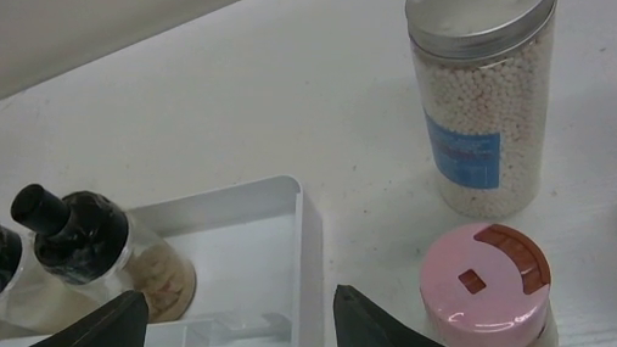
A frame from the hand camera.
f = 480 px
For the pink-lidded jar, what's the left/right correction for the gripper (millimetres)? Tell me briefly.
Estimate: 93 millimetres right.
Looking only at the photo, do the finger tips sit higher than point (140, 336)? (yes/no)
Yes.
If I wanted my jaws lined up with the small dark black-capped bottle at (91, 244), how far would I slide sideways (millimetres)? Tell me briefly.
92 millimetres left, approximately.
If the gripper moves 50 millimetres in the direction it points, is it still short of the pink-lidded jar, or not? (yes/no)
No.
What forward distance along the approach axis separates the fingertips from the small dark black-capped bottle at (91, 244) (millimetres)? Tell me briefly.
101 millimetres or so.
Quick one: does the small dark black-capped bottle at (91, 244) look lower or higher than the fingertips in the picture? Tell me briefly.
In the picture, the small dark black-capped bottle at (91, 244) appears higher than the fingertips.
